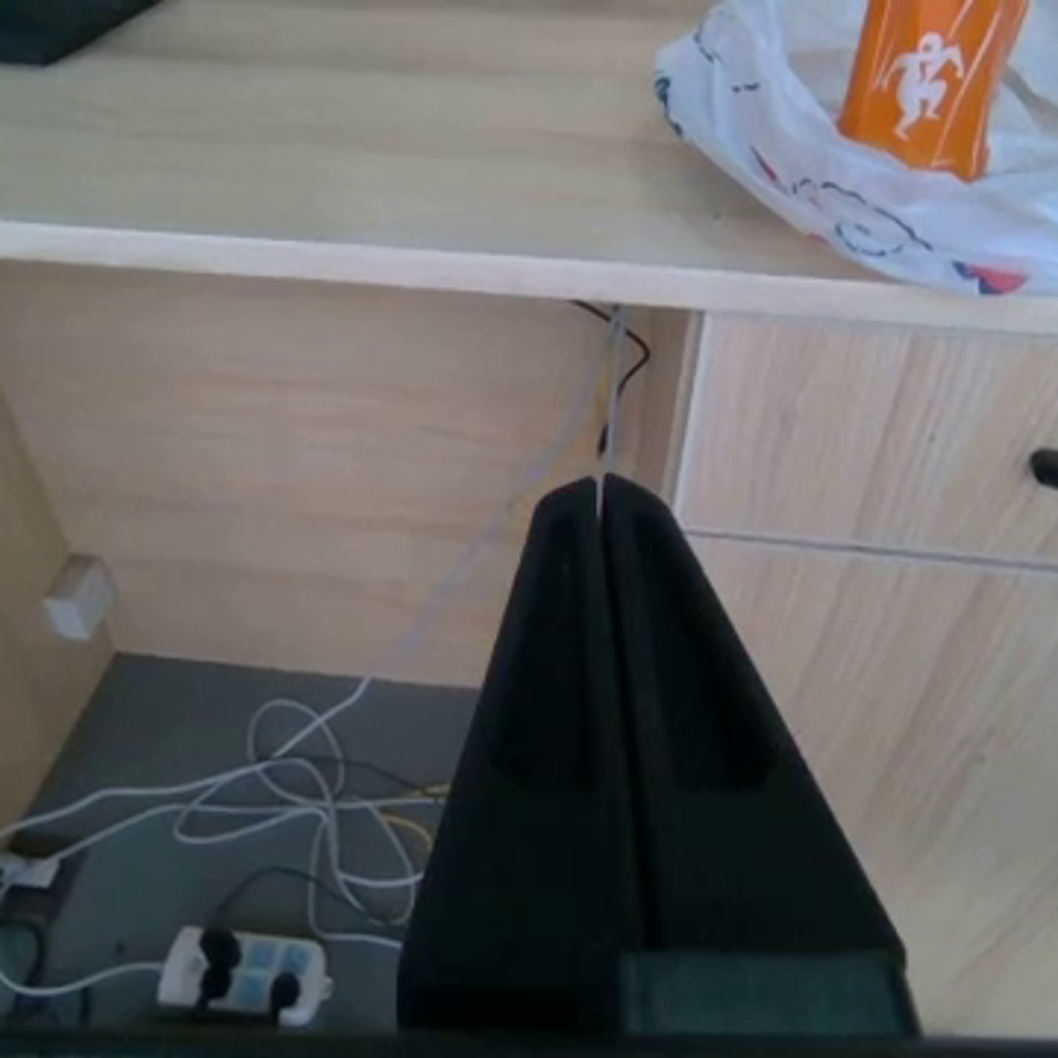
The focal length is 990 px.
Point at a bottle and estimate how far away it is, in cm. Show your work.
Position in the image: (900, 77)
Endpoints: (859, 54), (995, 90)
Size in pixels = sqrt((995 - 859)^2 + (90 - 54)^2) = 141 px
Physical size ≈ 5.6 cm
Depth = focal length * physical size / size in pixels = 990 * 5.6 / 141 = 39.3 cm
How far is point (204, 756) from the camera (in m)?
1.329
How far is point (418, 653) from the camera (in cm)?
137.1
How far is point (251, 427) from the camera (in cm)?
111.8
